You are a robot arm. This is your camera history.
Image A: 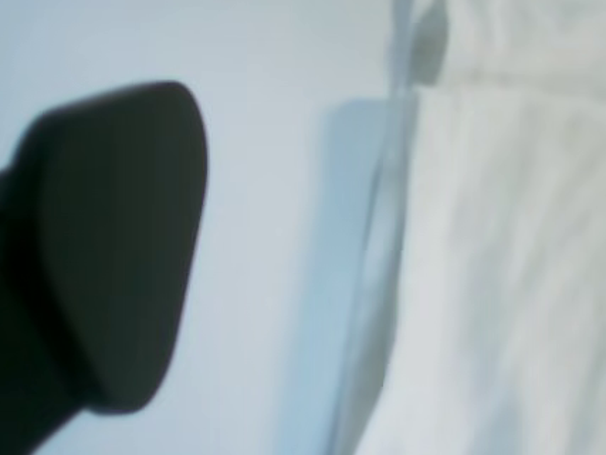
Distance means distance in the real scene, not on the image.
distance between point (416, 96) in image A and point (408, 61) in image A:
1.2 cm
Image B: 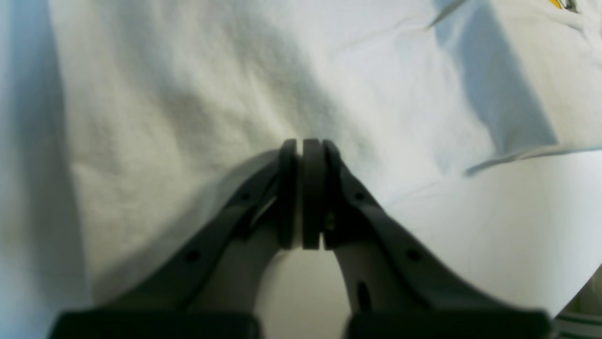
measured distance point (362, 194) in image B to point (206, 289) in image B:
5.4 cm
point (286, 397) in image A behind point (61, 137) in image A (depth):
14.0 cm
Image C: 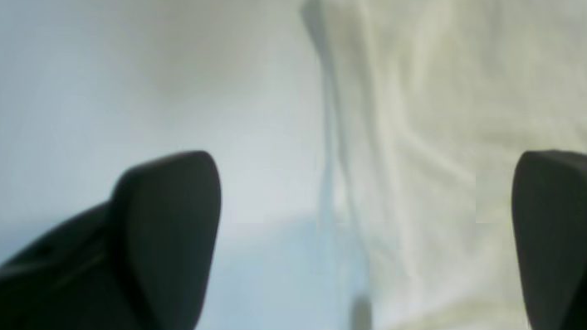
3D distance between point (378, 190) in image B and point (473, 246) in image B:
8.2 cm
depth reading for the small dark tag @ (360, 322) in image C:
15.7 cm
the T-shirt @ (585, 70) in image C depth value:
16.4 cm
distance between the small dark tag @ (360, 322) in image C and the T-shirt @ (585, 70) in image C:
13.2 cm
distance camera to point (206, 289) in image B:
5.5 cm
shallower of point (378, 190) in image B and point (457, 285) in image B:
Point (457, 285) in image B
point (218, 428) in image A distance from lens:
22.2 cm
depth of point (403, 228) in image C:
16.2 cm
